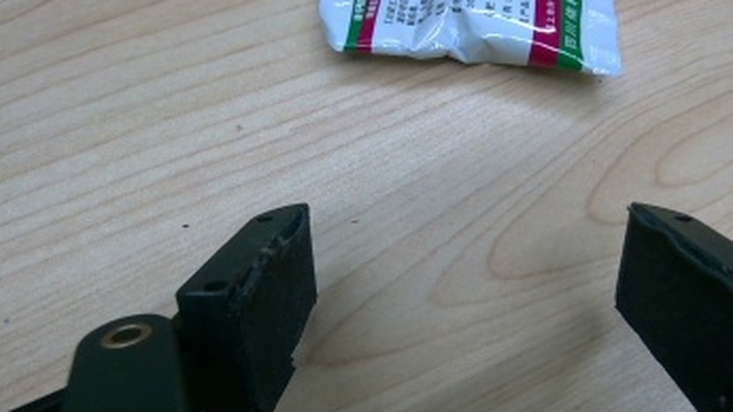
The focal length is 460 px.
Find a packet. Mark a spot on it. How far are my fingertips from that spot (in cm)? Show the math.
Where the fingertips would meet: at (476, 254), depth ≈ 11.2 cm
Packet: at (474, 24), depth ≈ 11.7 cm
Forward = object depth - fingertip depth = 11.7 - 11.2 = 0.5 cm
Right of the fingertips ≈ 0.0 cm
Down from the fingertips ≈ -5.9 cm
Straight-line distance = √(forward² + right² + down²) = √(0.5² + 0.0² + (-5.9)²) = 5.9 cm
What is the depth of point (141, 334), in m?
0.060
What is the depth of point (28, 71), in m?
0.122
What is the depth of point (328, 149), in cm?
11.9
